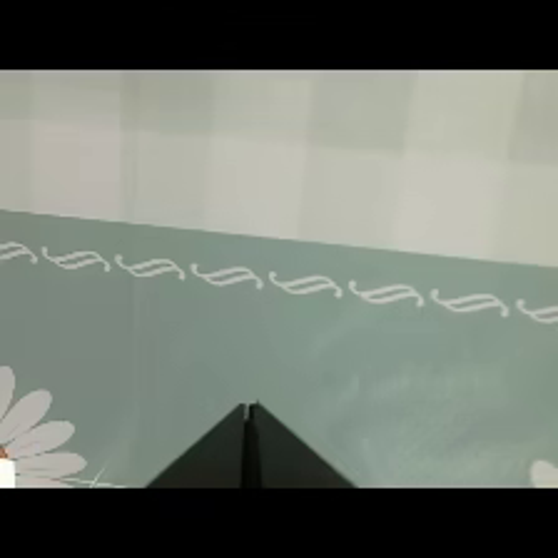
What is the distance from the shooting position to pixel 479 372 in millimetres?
272

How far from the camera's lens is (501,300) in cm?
26.5

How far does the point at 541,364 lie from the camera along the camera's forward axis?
0.268m

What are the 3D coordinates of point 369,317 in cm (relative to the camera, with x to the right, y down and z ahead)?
(6.1, 0.4, 27.4)

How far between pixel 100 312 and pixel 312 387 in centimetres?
11.3

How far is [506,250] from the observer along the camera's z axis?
0.260 meters

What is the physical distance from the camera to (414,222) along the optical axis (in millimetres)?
262

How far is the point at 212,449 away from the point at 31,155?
19.2 centimetres

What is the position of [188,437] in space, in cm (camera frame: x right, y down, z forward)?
(-2.8, 6.6, 29.9)

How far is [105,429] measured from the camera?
303 millimetres

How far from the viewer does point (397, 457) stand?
28.5 cm

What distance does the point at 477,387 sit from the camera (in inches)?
10.77

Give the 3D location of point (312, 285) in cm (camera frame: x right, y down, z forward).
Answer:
(3.4, -1.2, 27.5)

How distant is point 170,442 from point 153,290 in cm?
8.1

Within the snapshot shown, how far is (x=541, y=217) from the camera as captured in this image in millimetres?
255

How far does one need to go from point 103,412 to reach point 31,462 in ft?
0.171

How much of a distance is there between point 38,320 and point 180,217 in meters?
0.093

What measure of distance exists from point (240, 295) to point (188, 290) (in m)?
0.026
